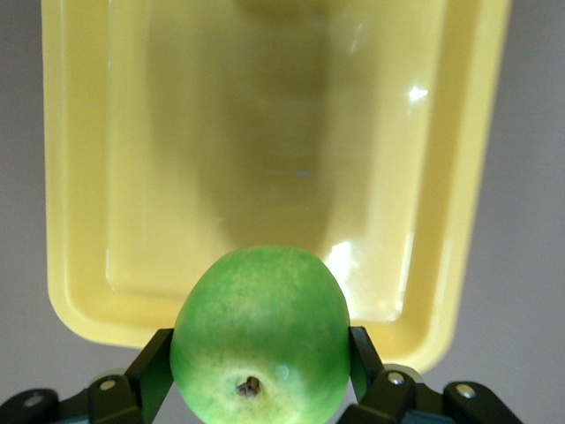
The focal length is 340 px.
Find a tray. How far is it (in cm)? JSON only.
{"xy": [214, 128], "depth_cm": 23.1}
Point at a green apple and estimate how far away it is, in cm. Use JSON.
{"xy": [259, 344], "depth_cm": 11.8}
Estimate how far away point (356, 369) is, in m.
0.133
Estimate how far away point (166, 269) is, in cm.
24.6
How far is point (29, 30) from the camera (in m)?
0.234
